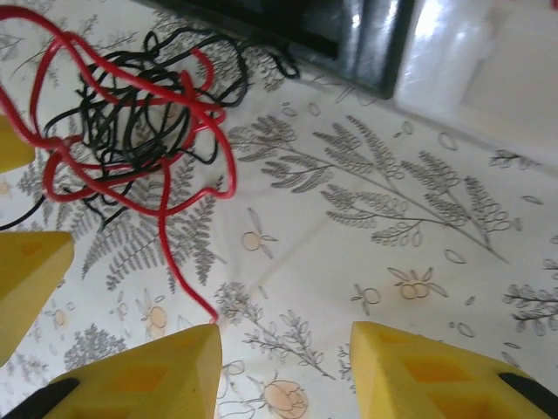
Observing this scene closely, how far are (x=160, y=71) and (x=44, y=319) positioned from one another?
0.17 m

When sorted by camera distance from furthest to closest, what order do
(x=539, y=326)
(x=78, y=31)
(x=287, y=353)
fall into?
(x=78, y=31), (x=287, y=353), (x=539, y=326)

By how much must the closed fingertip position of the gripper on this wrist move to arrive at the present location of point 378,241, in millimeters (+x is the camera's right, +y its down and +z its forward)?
(33, -24, 26)

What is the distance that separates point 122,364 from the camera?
7.0 cm

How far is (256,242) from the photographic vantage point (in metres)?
0.14

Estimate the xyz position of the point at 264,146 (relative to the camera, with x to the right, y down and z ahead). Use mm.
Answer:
(-7, -25, 137)

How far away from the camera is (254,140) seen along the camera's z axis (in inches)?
5.47

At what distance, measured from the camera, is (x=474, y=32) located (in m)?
0.07

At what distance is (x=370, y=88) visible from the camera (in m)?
0.09

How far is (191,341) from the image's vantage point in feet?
0.26

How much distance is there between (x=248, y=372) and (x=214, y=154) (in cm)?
9.4

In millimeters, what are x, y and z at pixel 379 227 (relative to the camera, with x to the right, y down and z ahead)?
(34, 6, 119)

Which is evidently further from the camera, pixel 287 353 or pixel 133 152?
pixel 133 152

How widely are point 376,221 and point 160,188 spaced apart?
10.1 centimetres

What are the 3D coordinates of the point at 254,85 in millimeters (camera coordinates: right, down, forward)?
(-11, -50, 138)

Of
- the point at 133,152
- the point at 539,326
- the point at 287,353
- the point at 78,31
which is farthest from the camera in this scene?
the point at 78,31

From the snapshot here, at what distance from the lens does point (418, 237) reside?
0.11 meters

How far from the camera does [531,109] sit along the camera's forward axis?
0.228ft

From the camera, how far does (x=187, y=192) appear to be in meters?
0.16

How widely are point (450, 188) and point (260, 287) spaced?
0.264ft

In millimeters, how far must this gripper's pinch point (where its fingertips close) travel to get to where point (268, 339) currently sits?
50

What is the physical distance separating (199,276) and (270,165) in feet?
0.20

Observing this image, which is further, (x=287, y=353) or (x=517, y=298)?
(x=287, y=353)

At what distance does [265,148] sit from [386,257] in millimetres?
62

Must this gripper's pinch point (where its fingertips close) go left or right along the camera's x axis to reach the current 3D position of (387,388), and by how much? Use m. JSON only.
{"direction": "right", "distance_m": 0.019}

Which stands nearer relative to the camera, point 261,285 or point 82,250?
point 261,285

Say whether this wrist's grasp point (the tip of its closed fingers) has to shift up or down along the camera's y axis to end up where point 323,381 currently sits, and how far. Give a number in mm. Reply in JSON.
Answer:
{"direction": "down", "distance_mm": 30}
